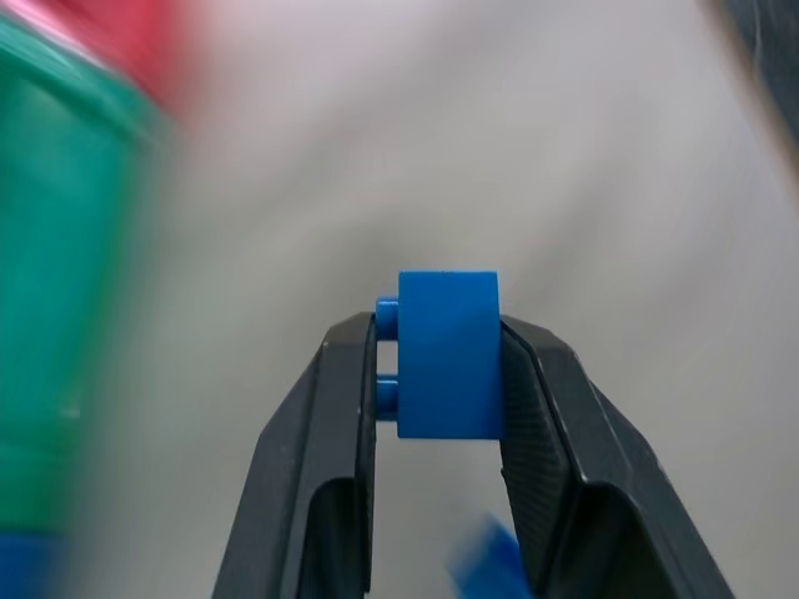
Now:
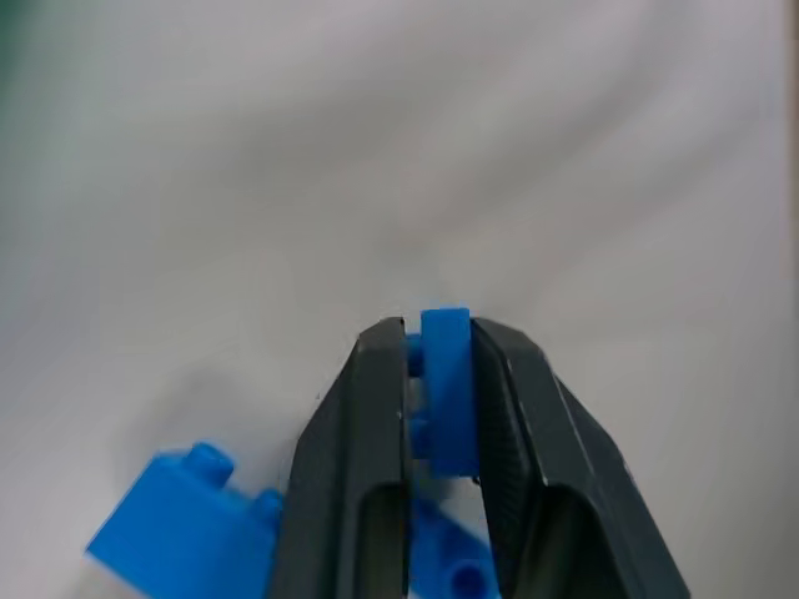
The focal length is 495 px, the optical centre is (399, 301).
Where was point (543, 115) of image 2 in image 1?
[589, 323]
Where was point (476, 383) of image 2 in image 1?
on the gripper
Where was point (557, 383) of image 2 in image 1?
on the gripper
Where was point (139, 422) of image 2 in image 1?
out of view
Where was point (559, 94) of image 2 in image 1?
[598, 301]
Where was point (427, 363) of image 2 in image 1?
on the gripper
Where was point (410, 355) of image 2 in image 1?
on the gripper
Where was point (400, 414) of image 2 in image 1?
on the gripper
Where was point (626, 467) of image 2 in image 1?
on the gripper
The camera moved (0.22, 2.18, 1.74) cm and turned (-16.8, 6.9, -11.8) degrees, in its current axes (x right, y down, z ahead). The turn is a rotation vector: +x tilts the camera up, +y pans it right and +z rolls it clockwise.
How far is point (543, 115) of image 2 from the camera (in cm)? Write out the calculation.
Match in image 1: (589, 323)
Lens distortion: small
With the camera's turn undone = (589, 323) rotated by (16.8, -6.9, 11.8) degrees = (533, 210)
Disparity in y = 210 - 115 = 95 px
Pixels from centre = 210 - 301 = -91 px
Depth = (focal length · move down - pixels from centre · move ahead) / disparity = (495 · 2.18 - (-91) · 1.74) / 95 = (1079.1 - (-158.34)) / 95 = 1237.44 / 95 = 13.0 cm
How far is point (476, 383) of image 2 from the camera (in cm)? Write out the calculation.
Match in image 1: it moves with the camera, so can't triangulate
Depth ≈ 8.6 cm
